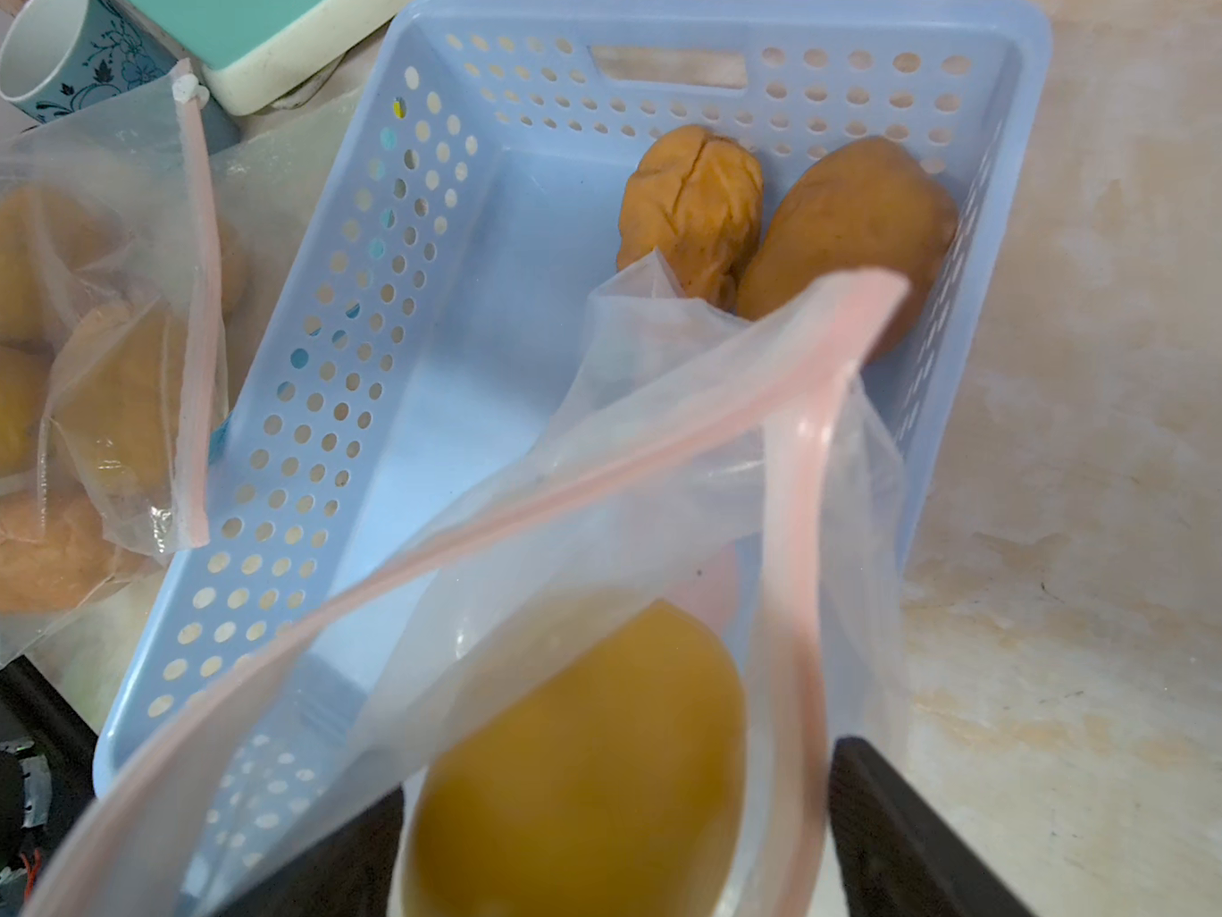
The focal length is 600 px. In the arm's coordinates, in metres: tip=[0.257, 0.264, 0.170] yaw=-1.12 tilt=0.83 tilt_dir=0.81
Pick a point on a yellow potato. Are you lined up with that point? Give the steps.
Yellow potato: at (574, 804)
Going straight down, the gripper lands at: (618, 780)
Error right in the image ≈ -0.006 m
Error up in the image ≈ -0.003 m
Image right, in the arm's axes = (cos(yaw), sin(yaw)) = (cos(-1.12), sin(-1.12)) = (0.436, -0.900)
Image up, in the arm's axes = (-sin(yaw), cos(yaw)) = (0.900, 0.436)
Move = error right × image right + error up × image up = -0.006 × (0.436, -0.900) + (-0.003) × (0.900, 0.436) = (-0.005, 0.004) m
New position = tip + move = (0.257, 0.264) + (-0.005, 0.004) = (0.252, 0.268) m
Length of the move = √((-0.005)² + 0.004²) = 0.006 m
Lined up (within 0.02 m)? 0.006 < 0.02, so yes
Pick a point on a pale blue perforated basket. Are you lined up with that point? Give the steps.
Pale blue perforated basket: at (704, 13)
Going straight down, the gripper lands at: (618, 780)
Error right in the image ≈ 0.007 m
Error up in the image ≈ 0.217 m
Image right, in the arm's axes = (cos(yaw), sin(yaw)) = (cos(-1.12), sin(-1.12)) = (0.436, -0.900)
Image up, in the arm's axes = (-sin(yaw), cos(yaw)) = (0.900, 0.436)
Move = error right × image right + error up × image up = 0.007 × (0.436, -0.900) + 0.217 × (0.900, 0.436) = (0.198, 0.088) m
New position = tip + move = (0.257, 0.264) + (0.198, 0.088) = (0.455, 0.352) m
Length of the move = √(0.198² + 0.088²) = 0.217 m
Lined up (within 0.02 m)? 0.217 ≥ 0.02, so no
